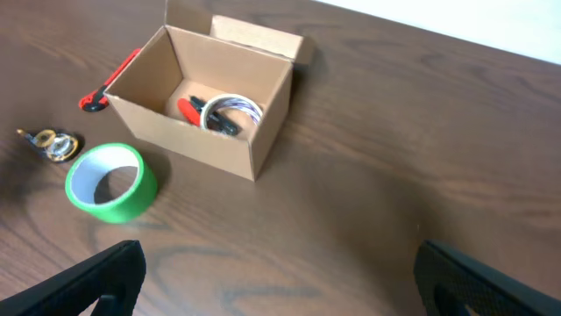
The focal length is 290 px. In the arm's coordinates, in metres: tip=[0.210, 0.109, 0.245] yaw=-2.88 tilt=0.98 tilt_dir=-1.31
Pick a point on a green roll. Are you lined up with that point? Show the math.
Green roll: pixel (111, 156)
Spot straight below the gripper: (276, 309)
Gap right in the image ≈ -0.216 m
Gap up in the image ≈ 0.171 m
Image right, in the arm's axes = (cos(yaw), sin(yaw)) = (cos(-2.88), sin(-2.88)) = (-0.966, -0.259)
Image up, in the arm's axes = (-sin(yaw), cos(yaw)) = (0.259, -0.966)
Move = gap right × image right + gap up × image up = -0.216 × (-0.966, -0.259) + 0.171 × (0.259, -0.966) = (0.253, -0.109) m
Goal = tip + move = (0.210, 0.109) + (0.253, -0.109) = (0.463, 0.000) m
Length of the move = √(0.253² + (-0.109)²) = 0.275 m
Lined up (within 0.02 m)? 0.275 ≥ 0.02, so no
